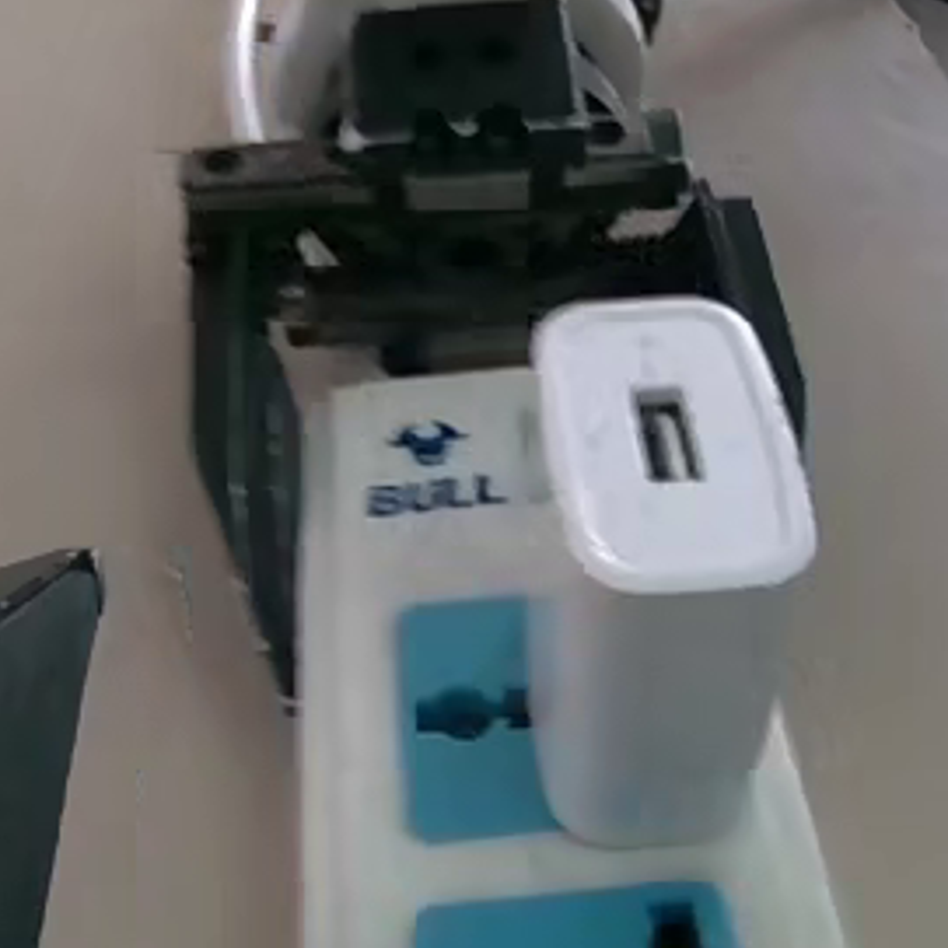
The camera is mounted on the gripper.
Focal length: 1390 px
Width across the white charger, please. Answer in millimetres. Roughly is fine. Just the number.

21

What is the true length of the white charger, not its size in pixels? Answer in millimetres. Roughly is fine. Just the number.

61

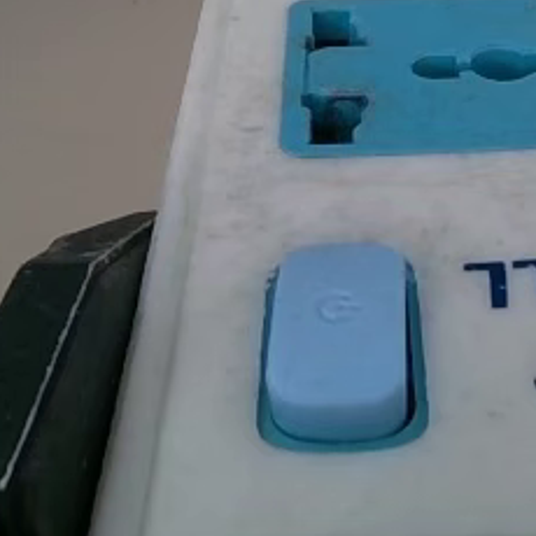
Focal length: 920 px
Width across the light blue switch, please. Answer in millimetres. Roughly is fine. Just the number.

10

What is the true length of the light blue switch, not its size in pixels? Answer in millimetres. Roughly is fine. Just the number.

16

